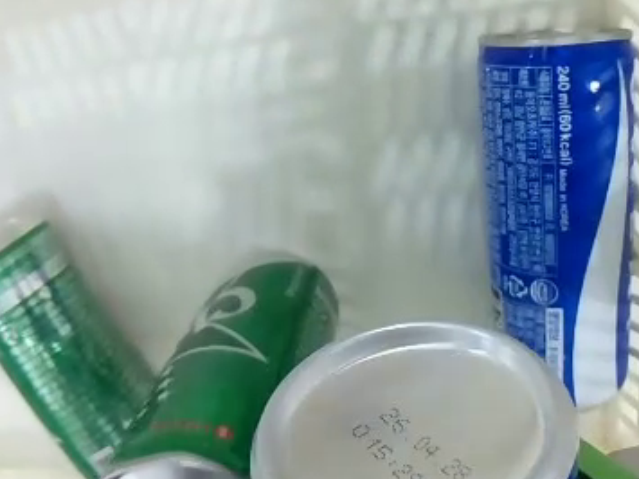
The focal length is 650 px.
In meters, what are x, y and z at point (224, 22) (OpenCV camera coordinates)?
(-0.038, -0.083, 0.241)

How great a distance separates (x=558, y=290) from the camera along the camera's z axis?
204mm

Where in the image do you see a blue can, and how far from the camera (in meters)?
[414,476], 0.098 meters

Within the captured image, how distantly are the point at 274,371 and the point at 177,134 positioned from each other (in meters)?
0.111

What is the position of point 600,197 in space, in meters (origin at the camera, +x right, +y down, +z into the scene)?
(0.088, -0.013, 0.192)

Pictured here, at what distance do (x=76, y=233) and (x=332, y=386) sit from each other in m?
0.201

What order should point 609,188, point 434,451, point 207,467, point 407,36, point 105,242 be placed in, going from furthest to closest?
point 105,242, point 407,36, point 609,188, point 207,467, point 434,451

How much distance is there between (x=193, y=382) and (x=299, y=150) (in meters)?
0.106

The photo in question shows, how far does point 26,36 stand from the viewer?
0.830 feet

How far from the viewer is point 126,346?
284 mm

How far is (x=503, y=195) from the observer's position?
209mm

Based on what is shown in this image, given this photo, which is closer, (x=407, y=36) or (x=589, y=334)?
(x=589, y=334)

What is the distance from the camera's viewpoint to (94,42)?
0.250 metres

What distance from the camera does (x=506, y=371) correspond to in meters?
0.109

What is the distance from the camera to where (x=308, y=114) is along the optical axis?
0.817 ft

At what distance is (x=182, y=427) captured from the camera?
0.168m

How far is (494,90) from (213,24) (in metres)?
0.112

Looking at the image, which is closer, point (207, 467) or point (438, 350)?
point (438, 350)
